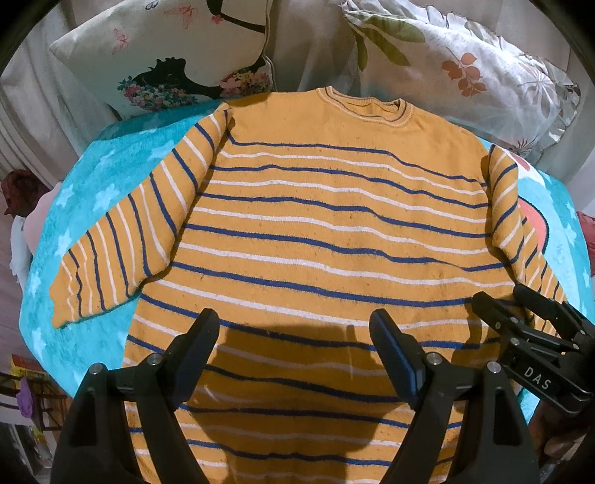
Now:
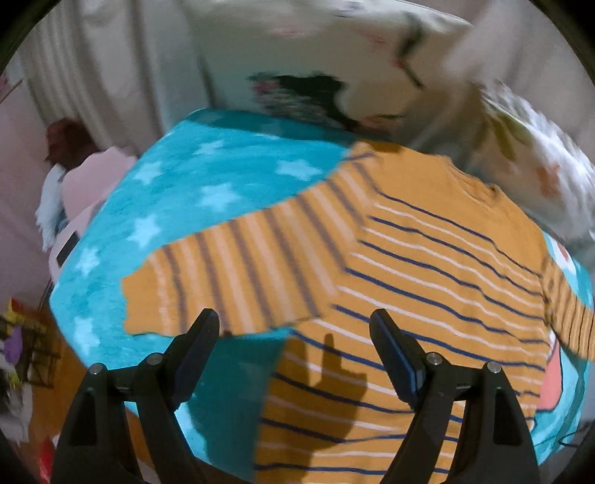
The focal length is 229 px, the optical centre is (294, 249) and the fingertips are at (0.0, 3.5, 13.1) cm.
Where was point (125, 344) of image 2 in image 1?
[58, 339]
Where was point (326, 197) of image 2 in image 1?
[168, 165]
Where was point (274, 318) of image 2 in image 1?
[128, 286]
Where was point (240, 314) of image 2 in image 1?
[112, 290]
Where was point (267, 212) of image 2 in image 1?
[130, 197]
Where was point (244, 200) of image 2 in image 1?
[120, 194]
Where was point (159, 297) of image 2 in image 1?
[69, 292]
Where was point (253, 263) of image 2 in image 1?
[119, 244]
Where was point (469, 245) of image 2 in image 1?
[351, 164]
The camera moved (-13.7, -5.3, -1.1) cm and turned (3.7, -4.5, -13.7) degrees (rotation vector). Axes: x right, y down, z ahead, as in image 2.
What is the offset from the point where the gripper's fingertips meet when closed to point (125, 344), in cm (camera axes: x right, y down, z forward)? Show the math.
Same point in image 1: (58, 339)
Lens distortion: too large to triangulate
Estimated depth: about 19.2 cm
Right of the camera: about -19.3 cm
Down from the camera: about 10.9 cm
Offset = (right, down, depth) - fingertips = (-19.3, 10.9, 19.2) - (0.0, 3.5, 13.1) = (-19.3, 7.4, 6.1) cm
Is that point where the fingertips would close? no
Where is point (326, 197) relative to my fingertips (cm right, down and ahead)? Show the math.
Same point in image 1: (168, 165)
Lens distortion: too large to triangulate
Estimated depth: about 24.9 cm
Right of the camera = (x - centre x) * depth / focal length = (326 - 294) * 24.9 / 229 = 3.5 cm
Down from the camera = (y - centre y) * depth / focal length = (197 - 249) * 24.9 / 229 = -5.7 cm
Offset = (right, down, depth) - fingertips = (3.5, -5.7, 24.9) - (0.0, 3.5, 13.1) = (3.5, -9.2, 11.8) cm
Is that point where the fingertips would close? no
